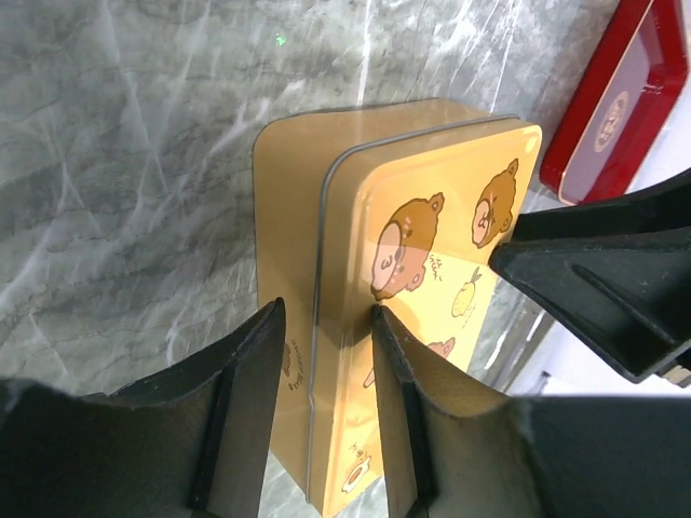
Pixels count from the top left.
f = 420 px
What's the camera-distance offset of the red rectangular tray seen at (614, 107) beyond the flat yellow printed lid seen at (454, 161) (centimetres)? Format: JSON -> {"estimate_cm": 23.3}
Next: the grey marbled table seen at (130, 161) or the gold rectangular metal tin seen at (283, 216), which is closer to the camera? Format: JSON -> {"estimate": "grey marbled table"}
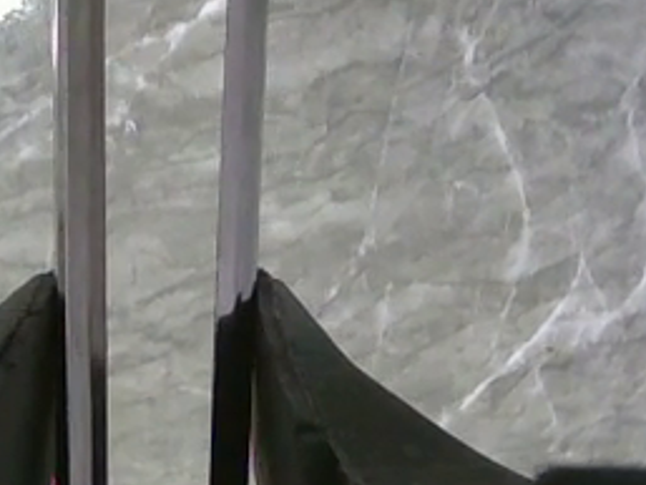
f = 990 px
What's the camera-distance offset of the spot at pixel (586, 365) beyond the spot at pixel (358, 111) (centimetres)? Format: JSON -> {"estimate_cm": 6.4}
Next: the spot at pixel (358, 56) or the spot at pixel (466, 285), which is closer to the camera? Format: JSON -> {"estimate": "spot at pixel (358, 56)"}
